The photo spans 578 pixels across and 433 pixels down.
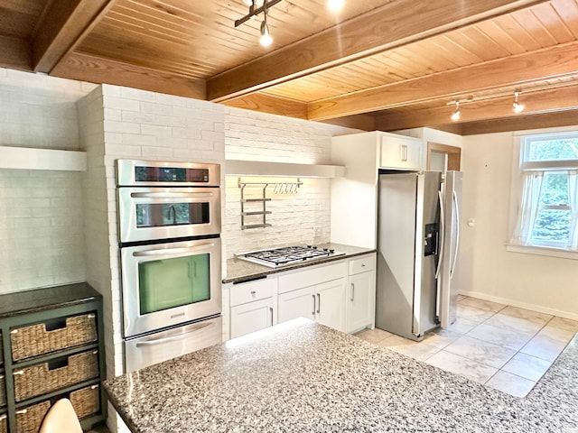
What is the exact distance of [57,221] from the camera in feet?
8.53

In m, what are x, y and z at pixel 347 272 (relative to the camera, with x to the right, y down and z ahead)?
(0.61, 0.59, 3.84)

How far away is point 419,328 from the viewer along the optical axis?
3891 millimetres

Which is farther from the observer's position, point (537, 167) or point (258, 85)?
point (537, 167)

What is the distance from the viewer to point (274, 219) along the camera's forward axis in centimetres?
399

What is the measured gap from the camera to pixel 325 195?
450cm

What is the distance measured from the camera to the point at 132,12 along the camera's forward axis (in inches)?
78.5

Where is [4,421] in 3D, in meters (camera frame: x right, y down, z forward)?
(-1.67, 1.21, 2.14)

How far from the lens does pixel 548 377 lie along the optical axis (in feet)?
4.29

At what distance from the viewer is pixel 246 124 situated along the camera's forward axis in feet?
12.1

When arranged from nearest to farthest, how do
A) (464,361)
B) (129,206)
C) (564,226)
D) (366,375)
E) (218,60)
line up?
(366,375), (129,206), (218,60), (464,361), (564,226)

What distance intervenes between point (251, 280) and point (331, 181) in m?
1.97

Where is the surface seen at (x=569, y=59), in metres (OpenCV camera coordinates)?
(1.86, -1.05, 2.42)

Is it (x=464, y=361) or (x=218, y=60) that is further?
(x=464, y=361)

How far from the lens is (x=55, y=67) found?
2.42m

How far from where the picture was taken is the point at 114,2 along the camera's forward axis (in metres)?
1.54

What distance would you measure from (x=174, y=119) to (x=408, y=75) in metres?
2.01

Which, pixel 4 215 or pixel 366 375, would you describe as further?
pixel 4 215

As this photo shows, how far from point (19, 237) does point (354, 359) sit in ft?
7.74

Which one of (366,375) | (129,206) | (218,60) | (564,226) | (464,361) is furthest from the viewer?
(564,226)

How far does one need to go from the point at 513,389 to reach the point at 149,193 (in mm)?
3241

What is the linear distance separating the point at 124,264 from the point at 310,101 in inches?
106

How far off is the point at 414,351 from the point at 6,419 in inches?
129
